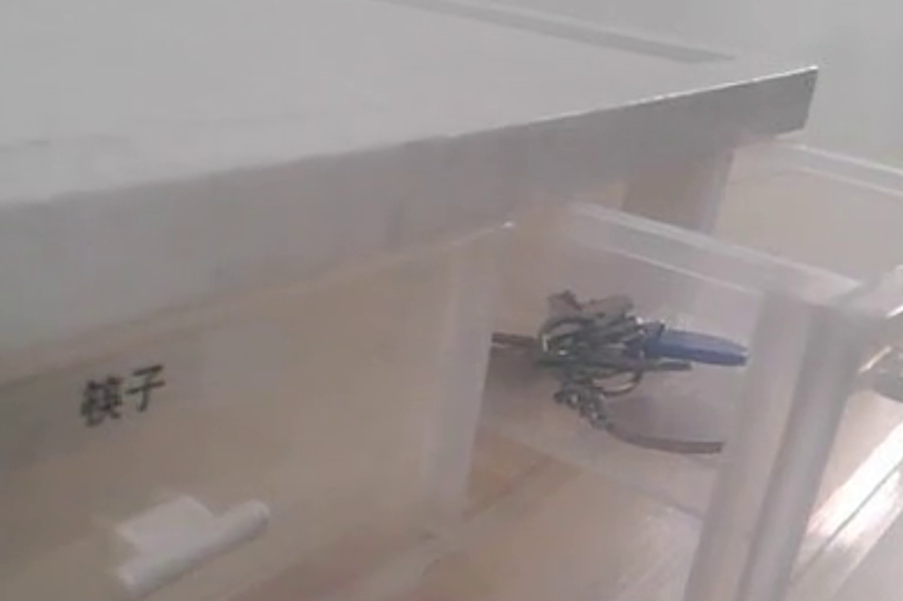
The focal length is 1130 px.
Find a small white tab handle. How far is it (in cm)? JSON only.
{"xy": [176, 537], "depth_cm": 22.1}
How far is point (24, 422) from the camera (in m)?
0.179
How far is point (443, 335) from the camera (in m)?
0.283
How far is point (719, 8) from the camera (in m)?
1.022
